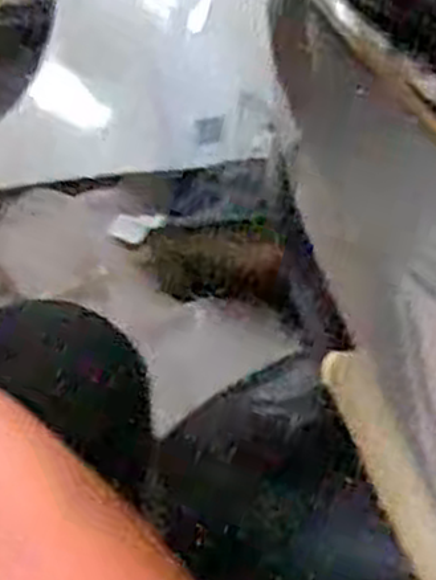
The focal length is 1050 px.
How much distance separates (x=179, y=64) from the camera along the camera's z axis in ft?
6.511

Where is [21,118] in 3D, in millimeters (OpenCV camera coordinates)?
(-390, -342, 2056)

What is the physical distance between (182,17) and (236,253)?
0.618m

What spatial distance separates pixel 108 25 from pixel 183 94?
0.205m

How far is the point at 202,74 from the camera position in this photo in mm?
1981

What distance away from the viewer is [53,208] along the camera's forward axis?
1.891 metres

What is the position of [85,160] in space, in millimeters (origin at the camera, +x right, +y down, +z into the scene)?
(-262, -256, 2050)

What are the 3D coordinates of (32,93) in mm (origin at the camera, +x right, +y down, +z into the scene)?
(-368, -391, 2050)

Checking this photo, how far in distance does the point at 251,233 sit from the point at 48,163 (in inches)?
26.94

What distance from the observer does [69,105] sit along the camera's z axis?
2.036 meters

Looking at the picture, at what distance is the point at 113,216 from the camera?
1849 mm

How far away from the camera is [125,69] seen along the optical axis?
6.576ft

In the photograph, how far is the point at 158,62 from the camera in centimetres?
198.8

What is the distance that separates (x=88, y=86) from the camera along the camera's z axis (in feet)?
6.558

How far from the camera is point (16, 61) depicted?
2.035 metres

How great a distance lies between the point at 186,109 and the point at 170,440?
1365 mm
